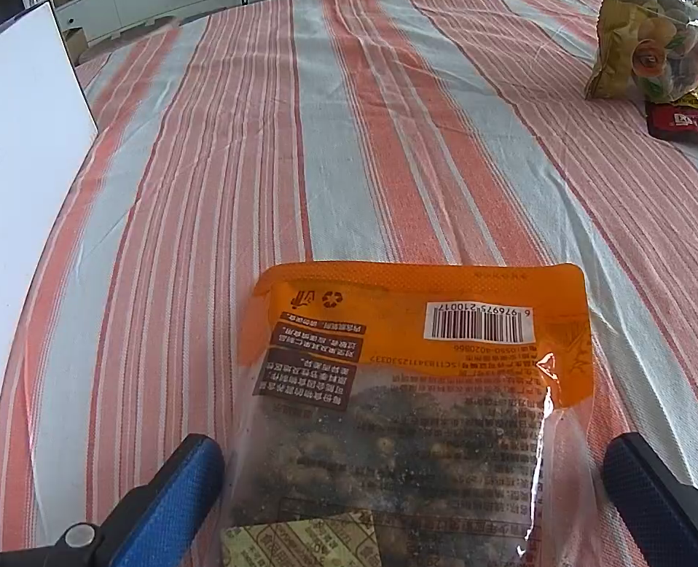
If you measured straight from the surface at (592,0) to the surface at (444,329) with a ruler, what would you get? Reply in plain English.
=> Just about 18.2 inches.
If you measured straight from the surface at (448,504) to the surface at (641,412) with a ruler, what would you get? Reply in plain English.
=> Just about 2.7 inches.
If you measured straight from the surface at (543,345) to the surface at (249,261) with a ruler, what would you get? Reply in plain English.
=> Just about 4.1 inches.
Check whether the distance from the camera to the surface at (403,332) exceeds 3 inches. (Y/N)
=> Y
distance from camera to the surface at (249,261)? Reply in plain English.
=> Around 6.4 inches.
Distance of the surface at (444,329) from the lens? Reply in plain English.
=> It's 4.3 inches away.
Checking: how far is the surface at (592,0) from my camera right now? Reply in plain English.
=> 14.1 inches.
